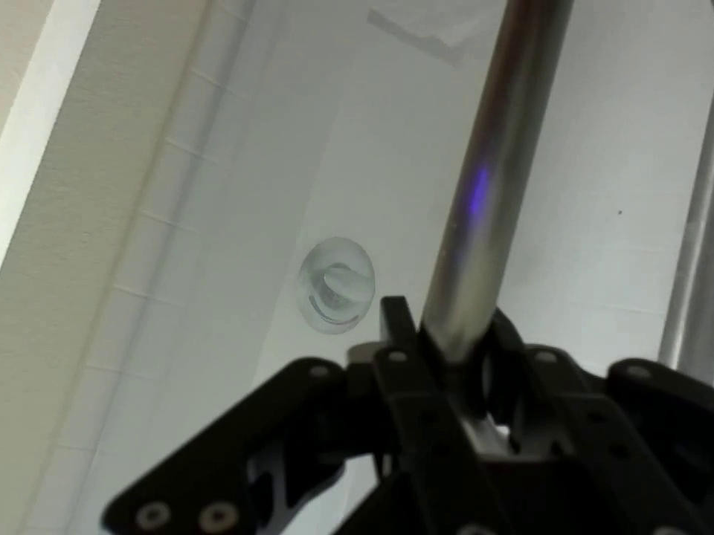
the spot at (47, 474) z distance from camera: 0.71 metres
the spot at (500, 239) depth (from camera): 0.15 metres
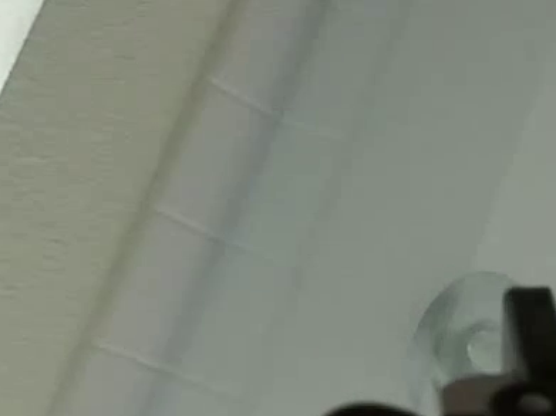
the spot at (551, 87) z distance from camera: 0.94 metres
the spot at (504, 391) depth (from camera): 0.13 metres
